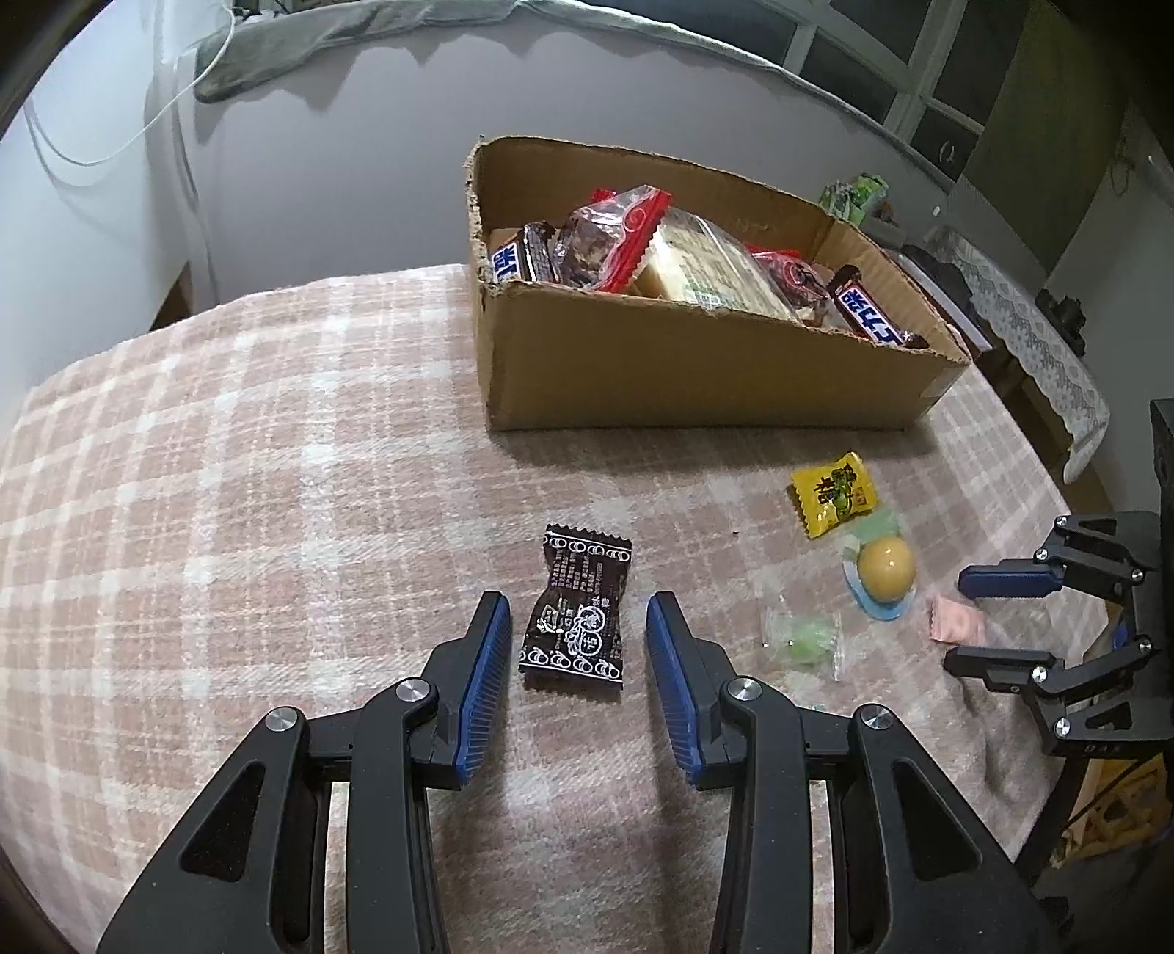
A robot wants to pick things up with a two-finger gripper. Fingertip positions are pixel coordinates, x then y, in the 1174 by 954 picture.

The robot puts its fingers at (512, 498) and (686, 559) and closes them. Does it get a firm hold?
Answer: No

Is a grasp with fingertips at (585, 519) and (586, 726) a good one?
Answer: Yes

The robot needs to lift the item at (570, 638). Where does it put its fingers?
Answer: [[491, 600], [654, 625]]

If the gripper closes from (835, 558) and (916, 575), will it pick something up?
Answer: Yes

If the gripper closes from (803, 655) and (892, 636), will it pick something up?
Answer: No

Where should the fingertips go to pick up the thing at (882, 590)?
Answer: [[853, 524], [904, 624]]

